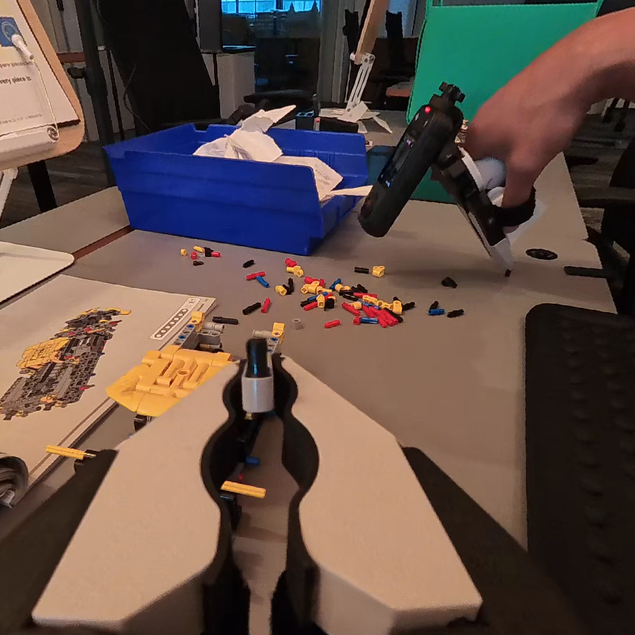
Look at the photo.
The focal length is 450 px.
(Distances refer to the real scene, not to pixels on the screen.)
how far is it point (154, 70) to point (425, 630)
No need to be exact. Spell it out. one hundred sixty centimetres
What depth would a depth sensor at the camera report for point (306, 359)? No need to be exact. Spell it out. thirty-eight centimetres
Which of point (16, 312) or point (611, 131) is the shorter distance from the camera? point (16, 312)
